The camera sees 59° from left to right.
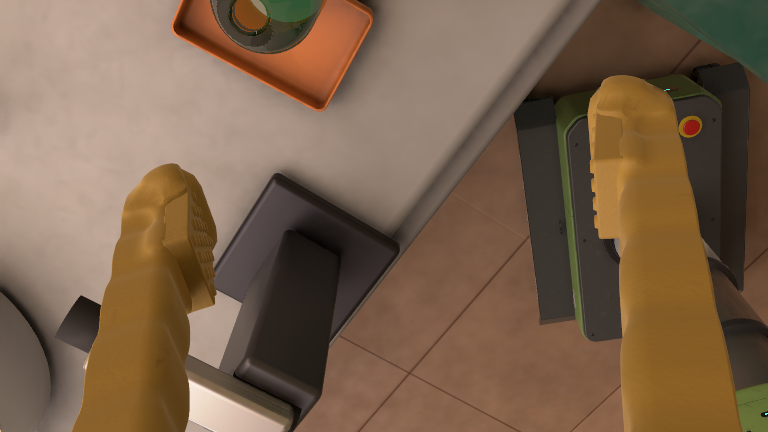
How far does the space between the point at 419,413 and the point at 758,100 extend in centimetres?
127.9

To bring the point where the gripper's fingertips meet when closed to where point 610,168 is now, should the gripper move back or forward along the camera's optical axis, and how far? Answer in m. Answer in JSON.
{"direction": "back", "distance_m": 0.043}

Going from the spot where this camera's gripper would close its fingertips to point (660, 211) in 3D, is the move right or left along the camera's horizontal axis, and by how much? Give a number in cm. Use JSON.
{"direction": "right", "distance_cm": 4.3}

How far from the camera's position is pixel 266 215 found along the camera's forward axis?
79.8 cm

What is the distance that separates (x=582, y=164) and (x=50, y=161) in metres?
1.045

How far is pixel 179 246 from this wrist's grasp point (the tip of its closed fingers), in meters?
0.059

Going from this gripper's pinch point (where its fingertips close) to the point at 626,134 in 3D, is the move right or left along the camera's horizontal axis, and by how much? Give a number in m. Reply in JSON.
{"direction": "right", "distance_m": 0.047}

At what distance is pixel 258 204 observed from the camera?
793 millimetres

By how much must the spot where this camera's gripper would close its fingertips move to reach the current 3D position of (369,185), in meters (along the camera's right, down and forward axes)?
(-0.020, -0.023, 0.632)

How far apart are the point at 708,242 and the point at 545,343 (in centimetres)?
59.8

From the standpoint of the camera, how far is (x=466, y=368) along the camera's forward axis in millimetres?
2009

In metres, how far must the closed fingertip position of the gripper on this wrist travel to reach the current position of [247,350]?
0.465

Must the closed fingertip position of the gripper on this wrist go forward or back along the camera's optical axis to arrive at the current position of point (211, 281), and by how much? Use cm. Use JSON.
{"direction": "back", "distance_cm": 2.1}

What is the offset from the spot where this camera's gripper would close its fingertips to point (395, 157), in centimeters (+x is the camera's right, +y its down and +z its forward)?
(1.1, -5.5, 61.4)

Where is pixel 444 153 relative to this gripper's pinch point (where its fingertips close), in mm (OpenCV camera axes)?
(68, -60, 612)

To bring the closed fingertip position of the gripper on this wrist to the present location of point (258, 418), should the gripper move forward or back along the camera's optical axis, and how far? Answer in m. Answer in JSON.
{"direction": "forward", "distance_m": 0.407}

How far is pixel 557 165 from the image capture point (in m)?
1.543

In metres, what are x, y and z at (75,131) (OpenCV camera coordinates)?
(-0.357, -0.098, 0.781)

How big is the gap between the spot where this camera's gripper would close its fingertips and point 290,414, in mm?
468

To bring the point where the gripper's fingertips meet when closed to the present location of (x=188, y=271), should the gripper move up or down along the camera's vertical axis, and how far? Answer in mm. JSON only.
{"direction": "down", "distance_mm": 25}
